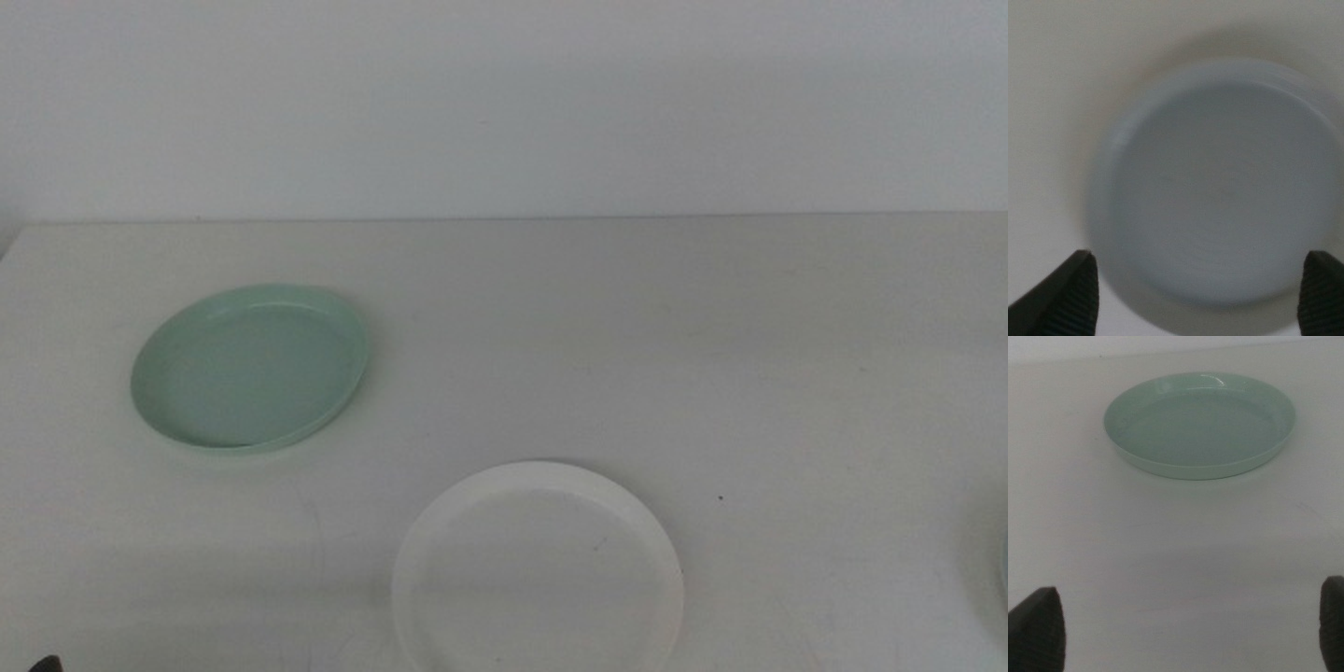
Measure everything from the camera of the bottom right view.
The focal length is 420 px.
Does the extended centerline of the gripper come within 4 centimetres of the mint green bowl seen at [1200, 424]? yes
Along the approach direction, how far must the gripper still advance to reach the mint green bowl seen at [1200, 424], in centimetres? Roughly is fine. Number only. 33
